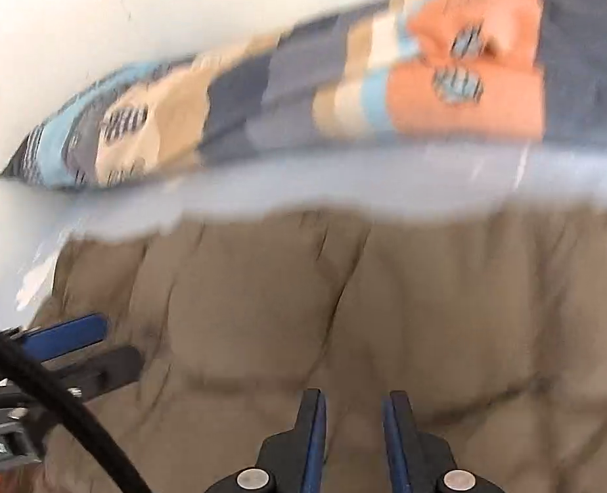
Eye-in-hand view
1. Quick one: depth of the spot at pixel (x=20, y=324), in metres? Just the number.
0.471
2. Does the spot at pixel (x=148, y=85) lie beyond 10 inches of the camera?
yes
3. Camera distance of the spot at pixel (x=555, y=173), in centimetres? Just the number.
32.0
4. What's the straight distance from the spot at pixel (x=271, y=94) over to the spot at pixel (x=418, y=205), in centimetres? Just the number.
28.5
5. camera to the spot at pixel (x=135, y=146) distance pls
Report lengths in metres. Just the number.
0.660
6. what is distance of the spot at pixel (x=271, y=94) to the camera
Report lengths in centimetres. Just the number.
52.7
